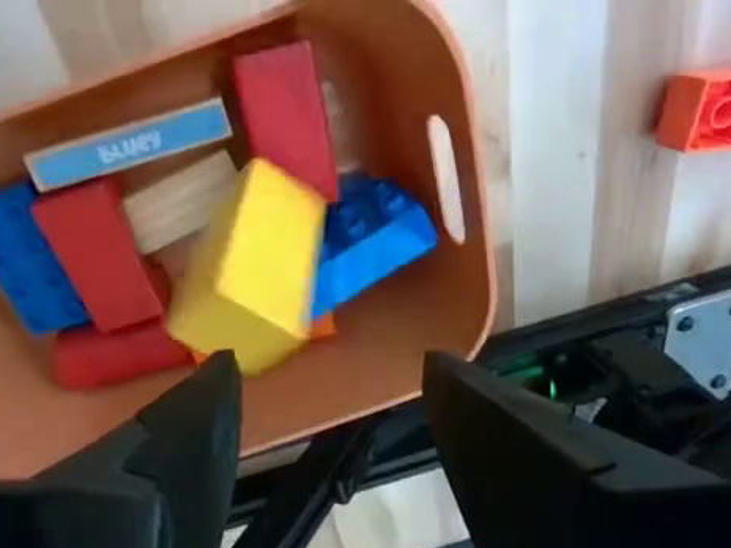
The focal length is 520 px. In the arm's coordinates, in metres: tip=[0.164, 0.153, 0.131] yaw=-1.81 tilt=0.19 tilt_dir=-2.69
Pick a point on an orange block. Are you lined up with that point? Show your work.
Orange block: at (727, 103)
Where the gripper would land: (295, 225)
Gap right in the image ≈ 0.198 m
Gap up in the image ≈ 0.031 m
Image right, in the arm's axes = (cos(yaw), sin(yaw)) = (cos(-1.81), sin(-1.81)) = (-0.237, -0.972)
Image up, in the arm's axes = (-sin(yaw), cos(yaw)) = (0.972, -0.237)
Move = gap right × image right + gap up × image up = 0.198 × (-0.237, -0.972) + 0.031 × (0.972, -0.237) = (-0.017, -0.200) m
Goal = tip + move = (0.164, 0.153) + (-0.017, -0.200) = (0.147, -0.047) m
Distance to move = √((-0.017)² + (-0.200)²) = 0.201 m
Lined up (within 0.02 m)? 0.201 ≥ 0.02, so no
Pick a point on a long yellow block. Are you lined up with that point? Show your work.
Long yellow block: at (251, 270)
Where the gripper would land: (295, 225)
Gap right in the image ≈ -0.017 m
Gap up in the image ≈ -0.005 m
Image right, in the arm's axes = (cos(yaw), sin(yaw)) = (cos(-1.81), sin(-1.81)) = (-0.237, -0.972)
Image up, in the arm's axes = (-sin(yaw), cos(yaw)) = (0.972, -0.237)
Move = gap right × image right + gap up × image up = -0.017 × (-0.237, -0.972) + (-0.005) × (0.972, -0.237) = (-0.001, 0.018) m
Goal = tip + move = (0.164, 0.153) + (-0.001, 0.018) = (0.163, 0.171) m
Distance to move = √((-0.001)² + 0.018²) = 0.018 m
Lined up (within 0.02 m)? 0.018 < 0.02, so yes
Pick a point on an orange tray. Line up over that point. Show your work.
Orange tray: at (402, 71)
Where the gripper would land: (295, 225)
Gap right in the image ≈ 0.038 m
Gap up in the image ≈ 0.048 m
Image right, in the arm's axes = (cos(yaw), sin(yaw)) = (cos(-1.81), sin(-1.81)) = (-0.237, -0.972)
Image up, in the arm's axes = (-sin(yaw), cos(yaw)) = (0.972, -0.237)
Move = gap right × image right + gap up × image up = 0.038 × (-0.237, -0.972) + 0.048 × (0.972, -0.237) = (0.038, -0.048) m
Goal = tip + move = (0.164, 0.153) + (0.038, -0.048) = (0.202, 0.105) m
Distance to move = √(0.038² + (-0.048)²) = 0.061 m
Already lined up (within 0.02 m)? 0.061 ≥ 0.02, so no
